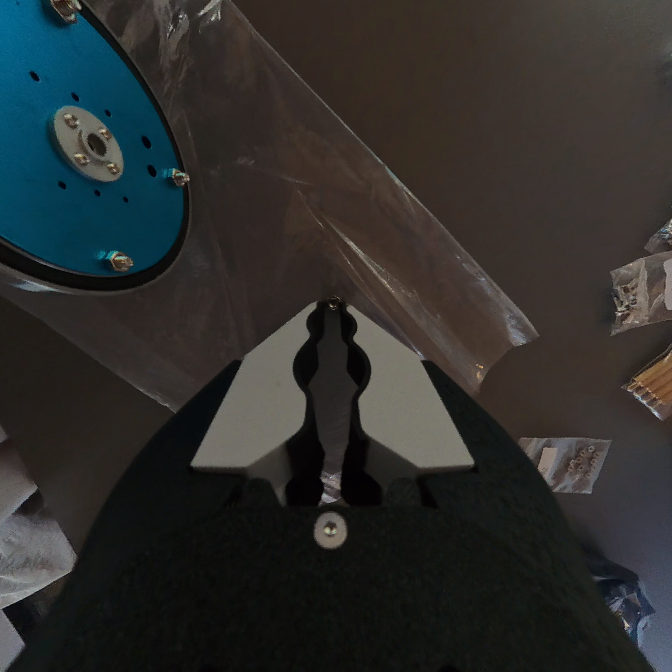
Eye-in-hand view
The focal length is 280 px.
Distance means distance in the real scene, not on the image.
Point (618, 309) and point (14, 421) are 13.7 in apart.
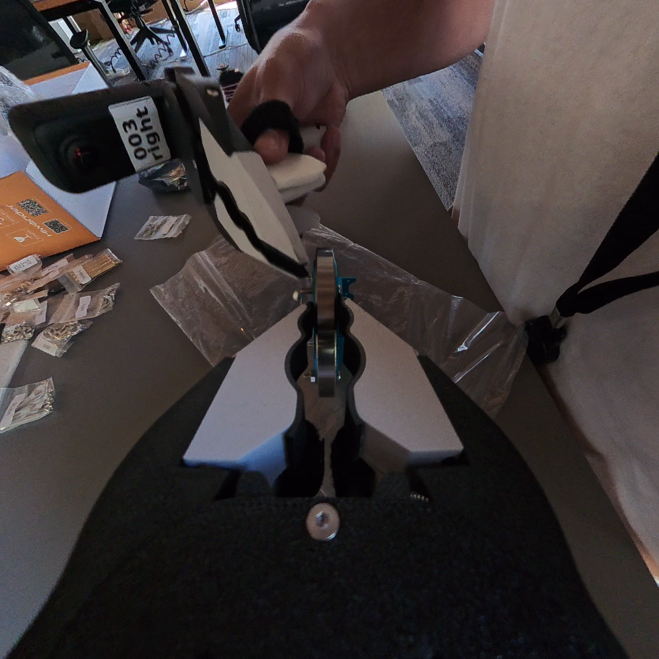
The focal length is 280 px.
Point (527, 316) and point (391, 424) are 7.2 in apart.
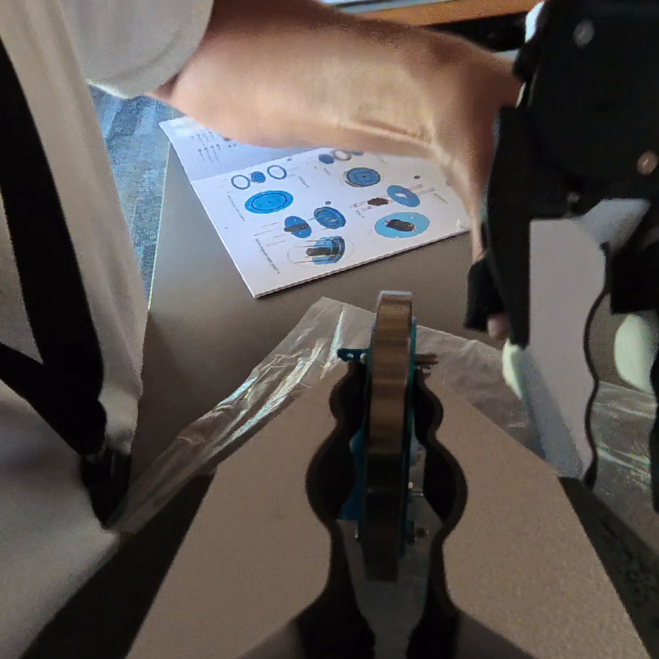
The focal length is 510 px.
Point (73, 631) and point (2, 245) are 6.6 in apart.
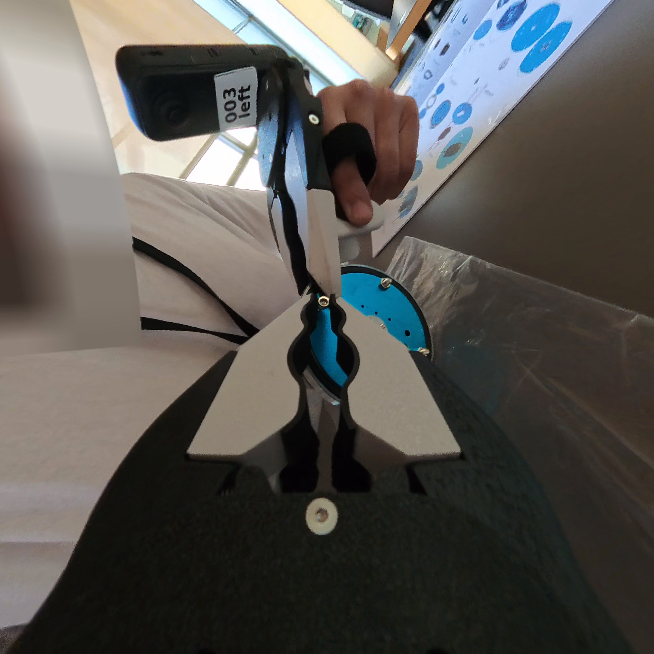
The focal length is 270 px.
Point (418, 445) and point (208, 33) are 160.3 in apart.
